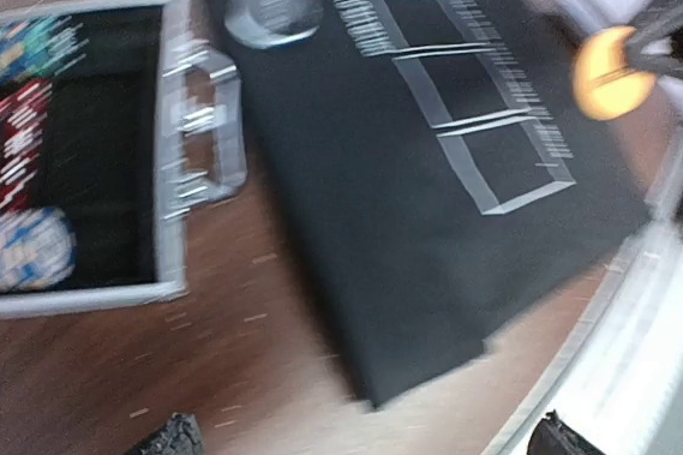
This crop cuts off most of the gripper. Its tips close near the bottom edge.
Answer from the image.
Measured from the fingertips, the thin round grey disc is 11 inches away.
